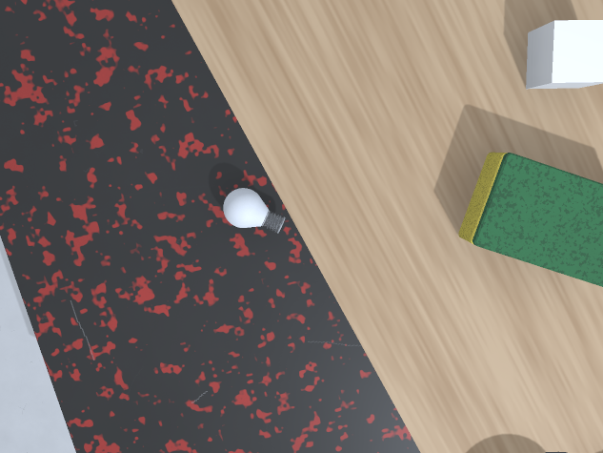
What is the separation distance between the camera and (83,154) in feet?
1.199

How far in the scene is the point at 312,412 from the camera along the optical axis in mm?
397

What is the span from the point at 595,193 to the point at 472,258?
87mm

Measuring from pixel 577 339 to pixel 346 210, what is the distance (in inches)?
7.46

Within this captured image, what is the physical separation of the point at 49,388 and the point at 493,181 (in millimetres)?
959

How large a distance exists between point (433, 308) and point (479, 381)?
0.211ft

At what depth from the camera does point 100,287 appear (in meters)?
0.378

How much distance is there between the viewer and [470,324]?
391mm

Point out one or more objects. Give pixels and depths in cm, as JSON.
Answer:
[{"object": "bulb", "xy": [250, 211], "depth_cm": 35.0}, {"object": "cube", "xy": [567, 54], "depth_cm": 33.2}, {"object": "sponge", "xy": [539, 216], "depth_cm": 34.6}]

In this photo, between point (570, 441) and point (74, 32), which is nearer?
point (74, 32)

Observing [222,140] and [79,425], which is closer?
[222,140]

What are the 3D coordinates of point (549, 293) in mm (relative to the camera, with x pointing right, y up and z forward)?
(173, -47, 390)

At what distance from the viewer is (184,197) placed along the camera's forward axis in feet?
1.220

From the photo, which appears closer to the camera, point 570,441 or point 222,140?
point 222,140

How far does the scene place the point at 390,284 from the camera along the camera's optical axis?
38.5 cm

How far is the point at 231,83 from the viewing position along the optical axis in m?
0.362

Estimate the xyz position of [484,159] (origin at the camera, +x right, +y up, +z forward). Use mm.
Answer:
(123, 45, 375)

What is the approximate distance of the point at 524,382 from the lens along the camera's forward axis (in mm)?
399
